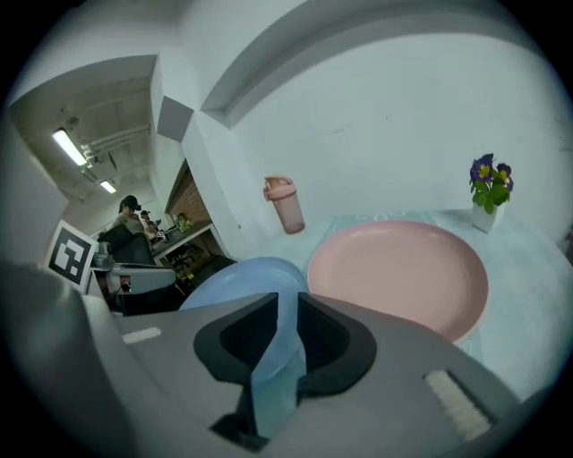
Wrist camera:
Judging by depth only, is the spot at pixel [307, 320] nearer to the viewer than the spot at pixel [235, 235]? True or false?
true
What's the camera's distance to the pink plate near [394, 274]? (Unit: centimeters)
17.0 centimetres
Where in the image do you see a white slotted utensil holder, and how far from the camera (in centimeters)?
I don't see any white slotted utensil holder in this image.
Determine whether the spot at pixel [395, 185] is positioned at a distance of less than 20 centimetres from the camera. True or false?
false
